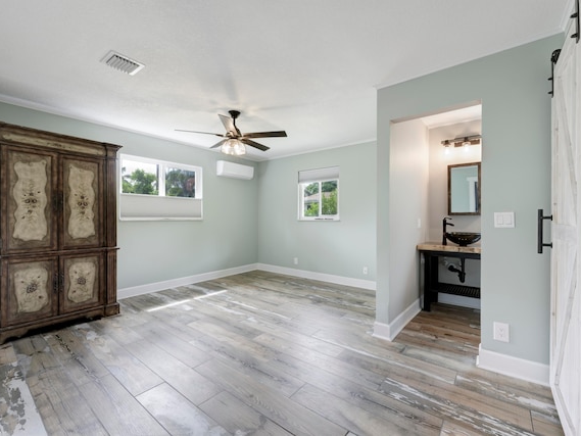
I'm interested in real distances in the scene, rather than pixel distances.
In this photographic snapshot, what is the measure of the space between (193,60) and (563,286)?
314 cm

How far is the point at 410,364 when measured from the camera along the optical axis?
2268 millimetres

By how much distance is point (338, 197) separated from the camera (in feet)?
16.6

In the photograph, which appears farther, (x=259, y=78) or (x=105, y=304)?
(x=105, y=304)

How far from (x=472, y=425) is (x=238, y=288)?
3594mm

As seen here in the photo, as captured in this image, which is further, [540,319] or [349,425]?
[540,319]

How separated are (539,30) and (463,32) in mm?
537

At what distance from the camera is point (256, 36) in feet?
6.69

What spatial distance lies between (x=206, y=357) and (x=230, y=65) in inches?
103

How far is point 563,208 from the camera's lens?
164 cm

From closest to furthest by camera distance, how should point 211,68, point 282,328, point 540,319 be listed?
point 540,319, point 211,68, point 282,328

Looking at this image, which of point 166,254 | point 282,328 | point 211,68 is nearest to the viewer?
point 211,68

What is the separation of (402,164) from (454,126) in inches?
55.7

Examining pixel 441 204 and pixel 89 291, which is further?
pixel 441 204

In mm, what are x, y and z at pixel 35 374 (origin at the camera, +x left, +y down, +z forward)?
(1995, 1221, 2121)

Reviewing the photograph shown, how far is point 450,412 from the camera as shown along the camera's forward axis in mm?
1731

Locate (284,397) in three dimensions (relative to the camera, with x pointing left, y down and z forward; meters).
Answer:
(0.04, 1.24, 1.87)

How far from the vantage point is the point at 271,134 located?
316 cm

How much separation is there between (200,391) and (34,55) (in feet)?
9.94

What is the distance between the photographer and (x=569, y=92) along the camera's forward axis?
5.08 feet

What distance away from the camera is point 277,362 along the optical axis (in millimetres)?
2311

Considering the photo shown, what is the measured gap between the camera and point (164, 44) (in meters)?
2.14

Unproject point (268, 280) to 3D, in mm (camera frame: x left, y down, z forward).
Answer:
(433, 1200, 5224)
